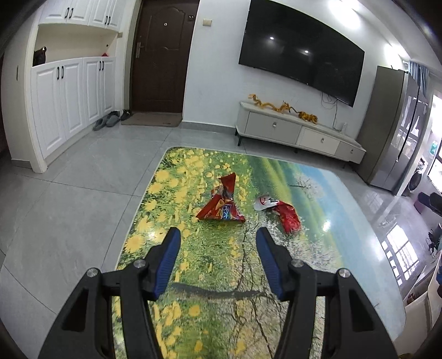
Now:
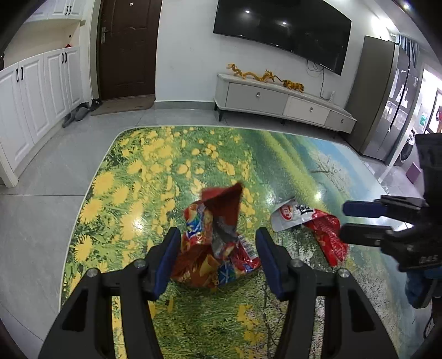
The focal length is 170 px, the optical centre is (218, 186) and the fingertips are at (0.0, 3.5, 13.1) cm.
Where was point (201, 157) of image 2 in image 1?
[220, 170]
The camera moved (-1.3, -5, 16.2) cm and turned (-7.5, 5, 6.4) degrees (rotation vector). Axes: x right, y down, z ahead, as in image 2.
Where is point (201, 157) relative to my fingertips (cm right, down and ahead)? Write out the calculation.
In image 1: (220, 170)
Lens distortion: small
Without the rotation = (220, 170) rotated by (7.5, -5, -6.4) degrees = (202, 148)
Parallax in y = 148 - 157 = -9 px, too small to triangulate
Depth ≈ 23.8 cm
Right of the camera = (x - centre x) * depth / focal length = (201 - 218) * 23.8 / 170 = -2.4 cm
Down from the camera = (y - centre y) * depth / focal length = (157 - 186) * 23.8 / 170 = -4.1 cm
Offset = (right, down, depth) - fingertips = (-2.4, -4.1, 23.8) - (0.0, 3.5, 13.1) = (-2.4, -7.6, 10.7) cm
Between the fingers? no
